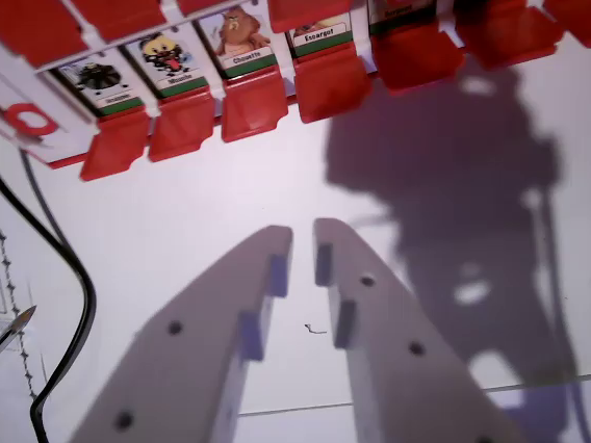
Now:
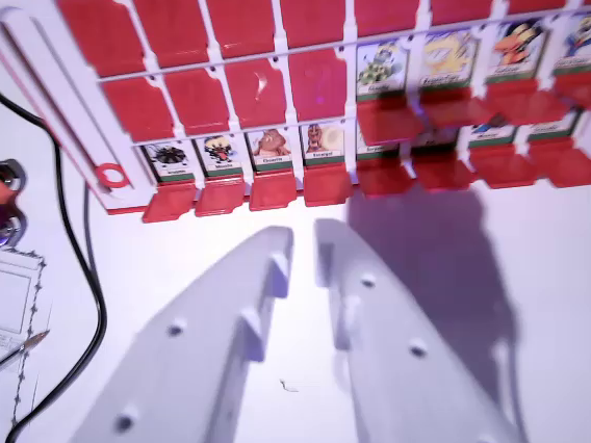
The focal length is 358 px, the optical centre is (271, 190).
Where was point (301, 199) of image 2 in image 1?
[294, 109]
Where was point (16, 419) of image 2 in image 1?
[34, 393]
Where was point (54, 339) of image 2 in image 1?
[44, 314]
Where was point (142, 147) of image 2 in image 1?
[52, 71]
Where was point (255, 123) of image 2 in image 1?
[204, 0]
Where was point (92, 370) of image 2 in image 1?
[94, 339]
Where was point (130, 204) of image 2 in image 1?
[72, 152]
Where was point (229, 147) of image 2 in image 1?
[178, 48]
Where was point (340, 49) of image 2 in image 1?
out of view
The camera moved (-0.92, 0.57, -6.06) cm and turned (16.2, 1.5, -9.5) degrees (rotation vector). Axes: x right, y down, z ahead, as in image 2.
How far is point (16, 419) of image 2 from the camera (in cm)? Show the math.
Same point in image 1: (34, 393)
Lens distortion: small
With the camera's turn undone = (34, 393) rotated by (-16.2, -1.5, 9.5) degrees = (-84, 504)
Disparity in x = -84 - 16 = -100 px
Pixels from centre = -84 - 271 = -355 px
Depth = (focal length * move right - pixels from centre * move ahead) / disparity = (358 * (-0.92) - (-355) * (-6.06)) / (-100) = (-329.36 - 2151.3) / (-100) = -2480.66 / (-100) = 24.8 cm
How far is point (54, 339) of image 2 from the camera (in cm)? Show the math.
Same point in image 1: (44, 314)
Lens distortion: small
With the camera's turn undone = (44, 314) rotated by (-16.2, -1.5, 9.5) degrees = (-32, 397)
Disparity in x = -32 - 54 = -86 px
Pixels from centre = -32 - 271 = -303 px
Depth = (focal length * move right - pixels from centre * move ahead) / disparity = (358 * (-0.92) - (-303) * (-6.06)) / (-86) = (-329.36 - 1836.18) / (-86) = -2165.54 / (-86) = 25.2 cm
